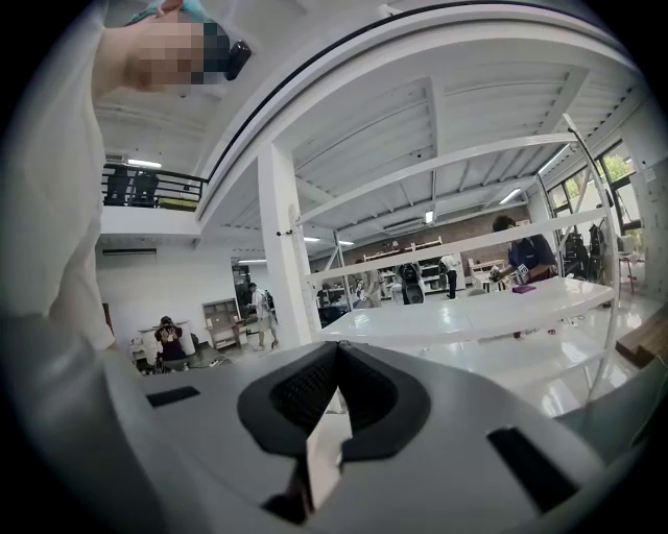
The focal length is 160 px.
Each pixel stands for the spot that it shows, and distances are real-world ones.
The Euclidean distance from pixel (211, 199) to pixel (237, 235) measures 1.4 m.
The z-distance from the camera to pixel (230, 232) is 3.1 m.
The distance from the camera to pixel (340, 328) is 1.1 m.
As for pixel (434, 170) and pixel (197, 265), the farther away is pixel (197, 265).
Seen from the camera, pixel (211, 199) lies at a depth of 1.9 m.
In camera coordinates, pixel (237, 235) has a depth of 3.3 m.
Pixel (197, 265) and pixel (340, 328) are 4.1 m apart.
